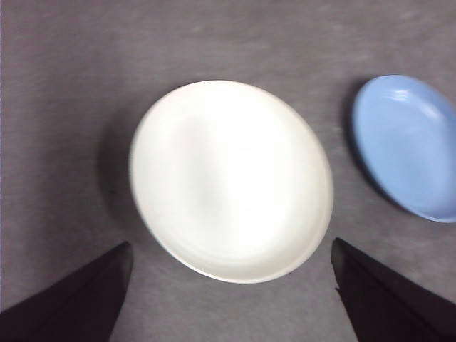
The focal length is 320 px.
### Where along the depth axis is the white plate at (231, 180), counting from the camera (millimetres)?
approx. 335 millimeters

### Does the blue plate at (410, 146) lie on the left-hand or right-hand side of the gripper?
right

### how far forward along the tool axis is the blue plate at (410, 146) relative to the finger tips
Give it in millimetres.
approx. 315 millimeters

